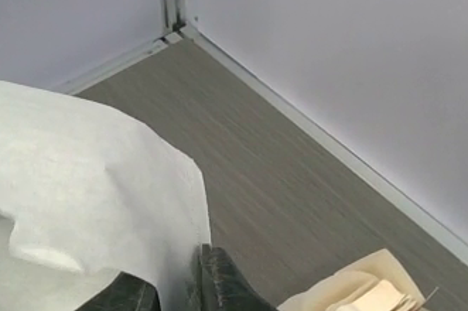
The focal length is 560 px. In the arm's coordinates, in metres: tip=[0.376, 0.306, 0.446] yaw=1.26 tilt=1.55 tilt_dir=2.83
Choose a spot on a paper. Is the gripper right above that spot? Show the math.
Paper: pixel (95, 198)
Going straight down, the gripper lands at: (183, 267)
Gap right in the picture ≈ -0.022 m
Gap up in the picture ≈ 0.011 m
Picture right, in the arm's axes = (cos(yaw), sin(yaw)) = (cos(1.26), sin(1.26)) = (0.306, 0.952)
Picture up, in the arm's axes = (-sin(yaw), cos(yaw)) = (-0.952, 0.306)
Move = gap right × picture right + gap up × picture up = -0.022 × (0.306, 0.952) + 0.011 × (-0.952, 0.306) = (-0.017, -0.018) m
New position = tip + move = (0.376, 0.306) + (-0.017, -0.018) = (0.359, 0.288) m
Distance to move = √((-0.017)² + (-0.018)²) = 0.025 m
Lined up (within 0.02 m)? 0.025 ≥ 0.02, so no
